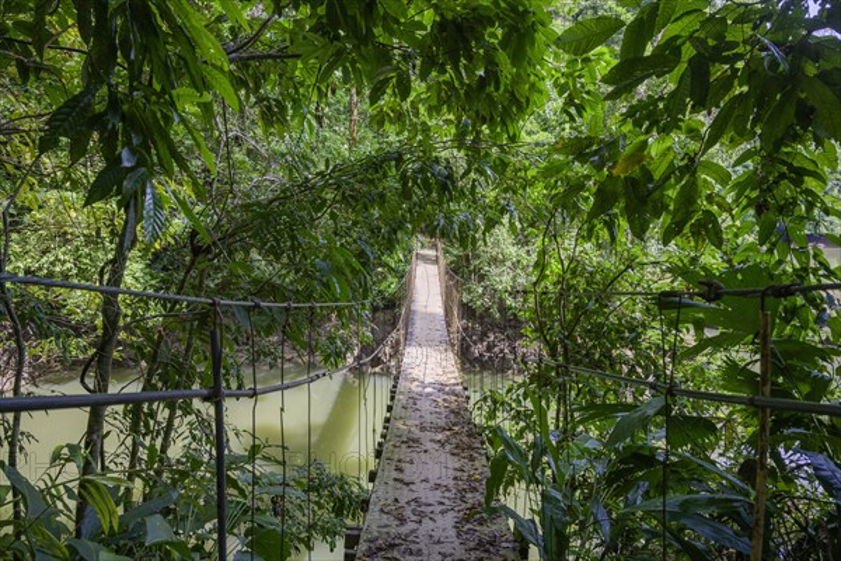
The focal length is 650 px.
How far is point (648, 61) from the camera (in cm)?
197.7
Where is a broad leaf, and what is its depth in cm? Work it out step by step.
Position in the image: (637, 72)
Opposite edges: (606, 83), (676, 58)
Size in pixels = √((676 − 606)² + (83 − 58)²) = 74 px
Real size ≈ 22.6 cm
Depth = focal length × real size ÷ size in pixels = 650 × 22.6 ÷ 74 = 198.5 cm
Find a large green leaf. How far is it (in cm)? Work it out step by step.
Position in the image: (694, 504)
Opposite edges: (623, 511), (751, 502)
Size in pixels = √((751 − 623)² + (511 − 502)²) = 128 px
Real size ≈ 47.3 cm
Depth = focal length × real size ÷ size in pixels = 650 × 47.3 ÷ 128 = 240.2 cm
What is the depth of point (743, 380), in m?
2.76
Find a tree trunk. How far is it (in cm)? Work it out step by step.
Position in the image: (107, 356)
Opposite edges: (79, 536), (132, 199)
Size in pixels = √((132 − 79)² + (536 − 199)²) = 341 px
Real size ≈ 205.9 cm
Depth = focal length × real size ÷ size in pixels = 650 × 205.9 ÷ 341 = 392.5 cm
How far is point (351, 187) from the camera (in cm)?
477.1
